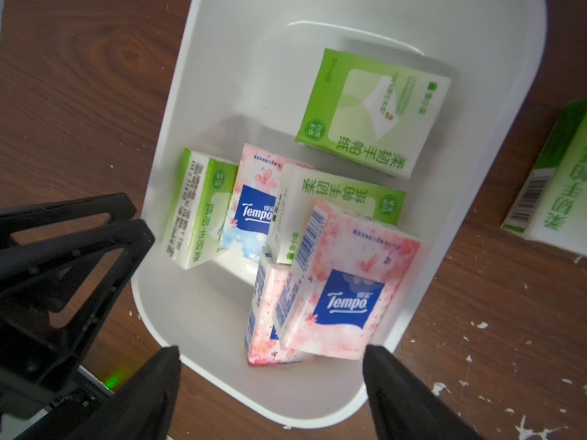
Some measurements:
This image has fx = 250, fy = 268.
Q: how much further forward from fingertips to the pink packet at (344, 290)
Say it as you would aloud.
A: four centimetres
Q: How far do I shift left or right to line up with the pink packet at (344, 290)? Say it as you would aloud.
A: right four centimetres
